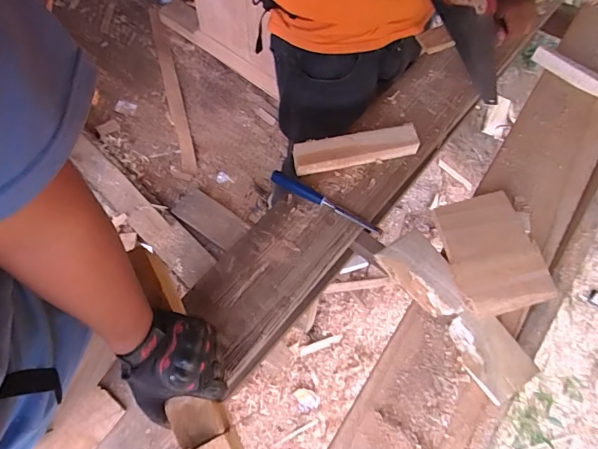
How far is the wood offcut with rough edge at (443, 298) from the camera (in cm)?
66.8
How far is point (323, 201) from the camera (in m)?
0.728
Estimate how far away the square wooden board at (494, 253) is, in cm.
68.5
